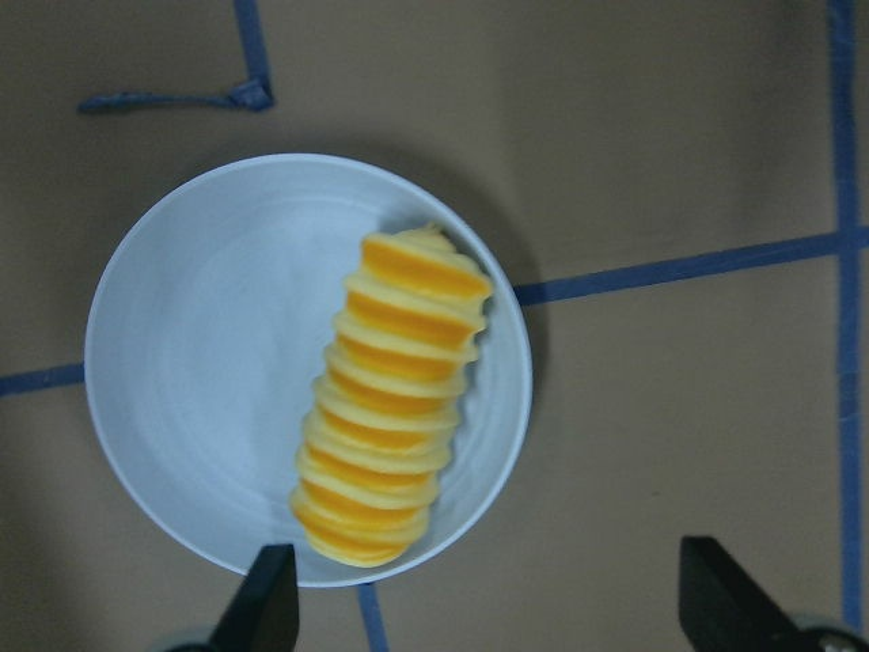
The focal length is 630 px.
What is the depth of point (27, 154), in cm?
29.0
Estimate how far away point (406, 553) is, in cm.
29.9
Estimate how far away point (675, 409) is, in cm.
30.1
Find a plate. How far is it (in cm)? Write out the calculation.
Pixel: (219, 298)
Opposite edges: (89, 322), (527, 415)
Size in the image = √((527 − 89)² + (415 − 322)²) = 448 px
True size ≈ 19.9 cm
Distance = focal length × true size / size in the image = 630 × 19.9 / 448 = 28.0 cm
